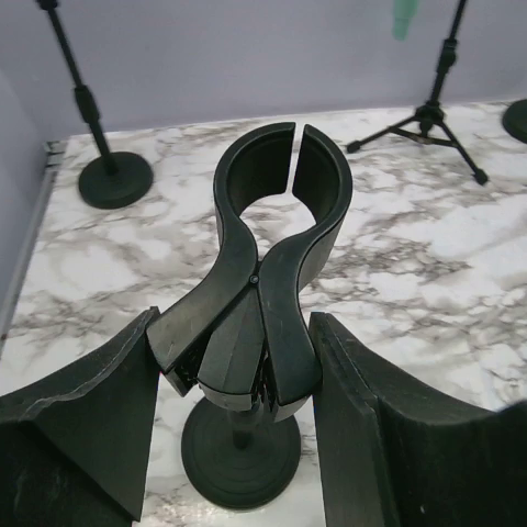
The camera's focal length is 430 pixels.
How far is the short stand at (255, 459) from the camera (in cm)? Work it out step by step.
Real span ≈ 10.6 cm
Edges: (181, 448), (296, 466)
Span in the image = √((296 − 181)² + (466 − 448)²) = 116 px
Distance from the camera = focal length × real span ÷ span in the image = 430 × 10.6 ÷ 116 = 39.3 cm
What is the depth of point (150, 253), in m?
0.55
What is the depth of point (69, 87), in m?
0.65
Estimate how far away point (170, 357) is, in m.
0.12
